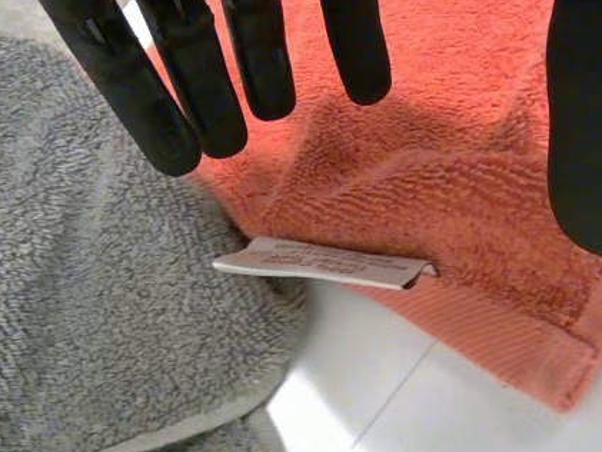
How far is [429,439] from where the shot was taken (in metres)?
0.14

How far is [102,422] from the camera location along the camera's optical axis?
0.17 metres

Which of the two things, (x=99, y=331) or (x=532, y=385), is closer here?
(x=532, y=385)

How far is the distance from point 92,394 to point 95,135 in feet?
0.28

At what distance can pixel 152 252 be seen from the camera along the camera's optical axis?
18.5 centimetres

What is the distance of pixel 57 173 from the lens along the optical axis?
193 millimetres

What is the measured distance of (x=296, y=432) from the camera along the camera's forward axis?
0.533ft

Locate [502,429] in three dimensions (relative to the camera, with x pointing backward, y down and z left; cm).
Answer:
(-13.6, 5.1, -5.0)

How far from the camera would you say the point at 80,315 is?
18.3cm

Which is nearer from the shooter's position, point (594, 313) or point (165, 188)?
point (594, 313)

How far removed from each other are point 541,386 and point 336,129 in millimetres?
98

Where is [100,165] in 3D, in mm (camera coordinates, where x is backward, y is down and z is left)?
(-196, -21, 68)

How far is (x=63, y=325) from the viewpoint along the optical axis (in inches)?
7.14

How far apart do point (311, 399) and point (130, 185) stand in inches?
3.64

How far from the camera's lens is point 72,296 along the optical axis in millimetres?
184

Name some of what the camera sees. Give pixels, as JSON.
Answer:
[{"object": "towel", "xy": [455, 163]}]

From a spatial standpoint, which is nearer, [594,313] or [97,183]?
[594,313]
